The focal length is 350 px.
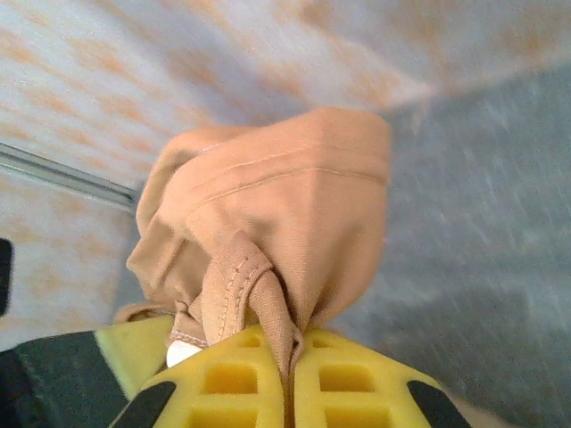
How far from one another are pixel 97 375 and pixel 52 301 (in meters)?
0.580

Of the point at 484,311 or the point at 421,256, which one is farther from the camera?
the point at 421,256

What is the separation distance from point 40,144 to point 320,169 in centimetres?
63.6

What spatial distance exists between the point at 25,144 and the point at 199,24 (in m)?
0.442

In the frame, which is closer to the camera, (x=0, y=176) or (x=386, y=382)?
(x=386, y=382)

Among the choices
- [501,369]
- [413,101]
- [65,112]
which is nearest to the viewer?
[501,369]

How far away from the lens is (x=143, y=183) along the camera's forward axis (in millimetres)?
698

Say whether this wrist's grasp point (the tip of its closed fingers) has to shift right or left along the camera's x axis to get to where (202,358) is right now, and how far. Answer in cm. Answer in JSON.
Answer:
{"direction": "left", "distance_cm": 1.8}

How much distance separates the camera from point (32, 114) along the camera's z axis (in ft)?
1.554

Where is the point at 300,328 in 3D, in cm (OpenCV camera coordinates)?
(0.3, 2.8, 8.4)

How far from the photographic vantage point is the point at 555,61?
0.975ft

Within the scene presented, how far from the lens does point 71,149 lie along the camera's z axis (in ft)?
1.877

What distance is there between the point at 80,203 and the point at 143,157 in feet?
0.675

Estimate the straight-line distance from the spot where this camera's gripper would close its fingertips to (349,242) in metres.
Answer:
0.031

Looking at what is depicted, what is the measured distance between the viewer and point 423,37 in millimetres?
296

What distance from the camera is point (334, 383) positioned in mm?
72

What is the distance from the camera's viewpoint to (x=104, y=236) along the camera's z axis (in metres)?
0.705

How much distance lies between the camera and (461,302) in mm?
289

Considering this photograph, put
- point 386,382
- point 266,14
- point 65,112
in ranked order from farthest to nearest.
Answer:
point 65,112
point 266,14
point 386,382

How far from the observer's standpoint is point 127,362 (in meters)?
0.158

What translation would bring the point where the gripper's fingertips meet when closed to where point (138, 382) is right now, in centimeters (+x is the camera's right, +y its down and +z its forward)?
(-6.8, 4.3, 6.3)

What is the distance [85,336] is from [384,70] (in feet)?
1.060

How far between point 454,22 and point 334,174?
26.6 cm

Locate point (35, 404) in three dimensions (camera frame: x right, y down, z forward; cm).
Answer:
(-10.8, 8.3, 14.8)

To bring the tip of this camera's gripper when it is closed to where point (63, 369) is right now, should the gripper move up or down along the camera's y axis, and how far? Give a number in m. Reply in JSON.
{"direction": "down", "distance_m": 0.035}

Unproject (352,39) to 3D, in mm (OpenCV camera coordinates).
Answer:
(56, -151, 305)

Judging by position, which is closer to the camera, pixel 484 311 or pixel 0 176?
pixel 484 311
